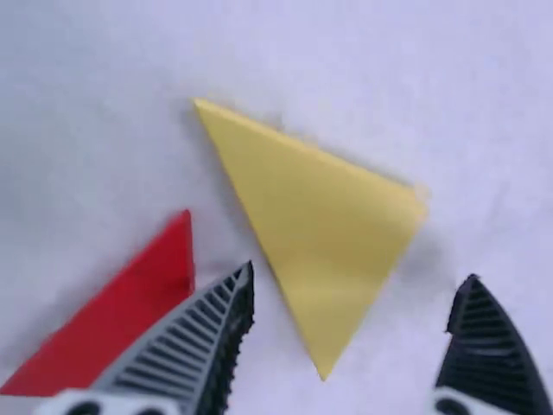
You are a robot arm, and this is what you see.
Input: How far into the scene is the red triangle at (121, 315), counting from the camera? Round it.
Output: 0.12 m.
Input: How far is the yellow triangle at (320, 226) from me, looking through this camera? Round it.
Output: 0.11 m.
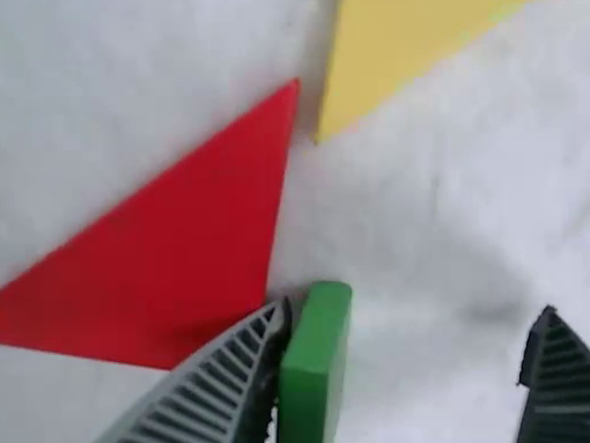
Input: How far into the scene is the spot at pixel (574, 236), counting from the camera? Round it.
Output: 0.11 m.
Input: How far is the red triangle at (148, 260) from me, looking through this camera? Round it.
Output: 0.11 m.
